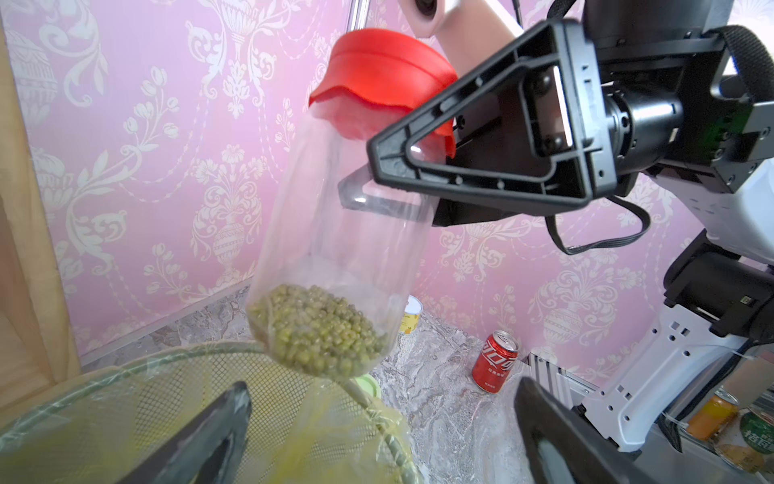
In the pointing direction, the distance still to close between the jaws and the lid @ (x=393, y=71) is 2.3 in.
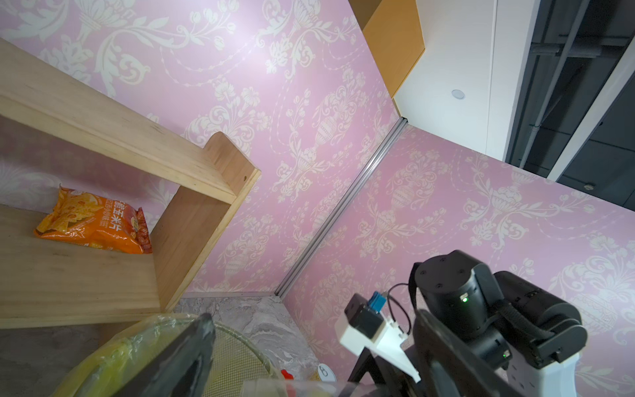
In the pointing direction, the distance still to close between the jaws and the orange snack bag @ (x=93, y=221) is 9.5 in.
